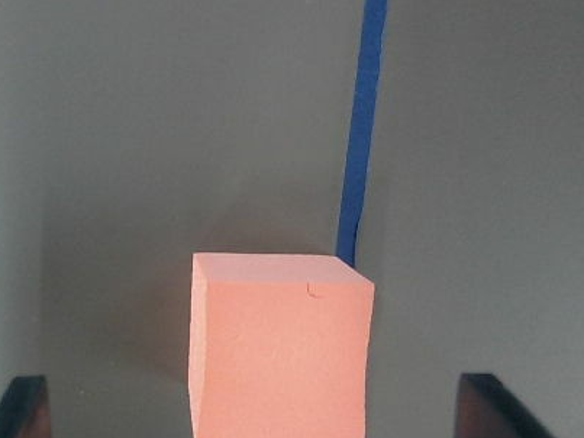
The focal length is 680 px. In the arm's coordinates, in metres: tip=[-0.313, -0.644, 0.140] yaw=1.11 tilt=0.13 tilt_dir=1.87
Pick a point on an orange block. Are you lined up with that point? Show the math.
Orange block: at (278, 321)
Spot straight below the gripper: (217, 312)
Error right in the picture ≈ 0.022 m
Error up in the picture ≈ -0.004 m
Picture right, in the arm's axes = (cos(yaw), sin(yaw)) = (cos(1.11), sin(1.11)) = (0.445, 0.896)
Picture up, in the arm's axes = (-sin(yaw), cos(yaw)) = (-0.896, 0.445)
Move = error right · picture right + error up · picture up = 0.022 · (0.445, 0.896) + (-0.004) · (-0.896, 0.445) = (0.013, 0.018) m
Goal = tip + move = (-0.313, -0.644) + (0.013, 0.018) = (-0.300, -0.626) m
Distance to move = √(0.013² + 0.018²) = 0.022 m
Lined up (within 0.02 m)? 0.022 ≥ 0.02, so no
